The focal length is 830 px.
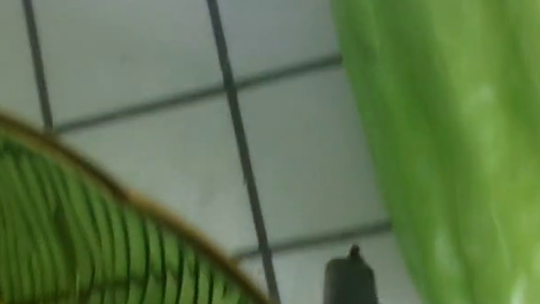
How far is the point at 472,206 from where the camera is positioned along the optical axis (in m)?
0.16

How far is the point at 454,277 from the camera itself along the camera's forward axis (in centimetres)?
17.0

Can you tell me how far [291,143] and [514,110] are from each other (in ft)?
0.20

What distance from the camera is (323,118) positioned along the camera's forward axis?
8.17 inches

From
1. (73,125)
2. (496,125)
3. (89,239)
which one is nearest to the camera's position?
(496,125)

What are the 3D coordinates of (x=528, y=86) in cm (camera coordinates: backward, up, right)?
(-16.2, 1.3, 4.9)

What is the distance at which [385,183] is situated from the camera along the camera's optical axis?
0.587 ft

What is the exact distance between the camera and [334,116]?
8.16 inches

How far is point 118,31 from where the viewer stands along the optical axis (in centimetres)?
21.2

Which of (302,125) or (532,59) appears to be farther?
(302,125)

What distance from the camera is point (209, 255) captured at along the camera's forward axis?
0.18 m

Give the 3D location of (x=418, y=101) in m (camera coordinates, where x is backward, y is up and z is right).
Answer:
(-0.165, 0.010, 0.029)

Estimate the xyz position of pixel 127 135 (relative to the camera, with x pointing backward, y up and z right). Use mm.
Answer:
(-212, 4, -37)

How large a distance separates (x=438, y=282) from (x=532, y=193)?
26 millimetres

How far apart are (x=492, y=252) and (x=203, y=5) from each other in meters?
0.09

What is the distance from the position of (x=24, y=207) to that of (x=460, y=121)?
9.9 cm

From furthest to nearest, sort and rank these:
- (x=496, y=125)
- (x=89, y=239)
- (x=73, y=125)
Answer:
(x=73, y=125)
(x=89, y=239)
(x=496, y=125)

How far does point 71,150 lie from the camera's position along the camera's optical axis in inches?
7.87

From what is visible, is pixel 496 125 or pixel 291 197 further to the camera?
pixel 291 197

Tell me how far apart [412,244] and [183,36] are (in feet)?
0.26

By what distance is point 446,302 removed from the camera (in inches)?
6.75

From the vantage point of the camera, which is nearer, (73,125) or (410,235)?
(410,235)
